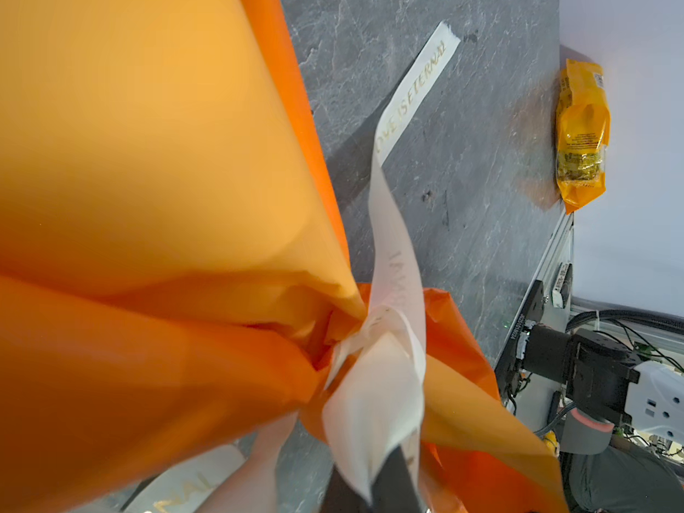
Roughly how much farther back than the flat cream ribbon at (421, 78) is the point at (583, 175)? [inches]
10.7 in.
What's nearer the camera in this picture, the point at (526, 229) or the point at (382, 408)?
The point at (382, 408).
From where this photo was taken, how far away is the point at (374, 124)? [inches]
8.6 in.
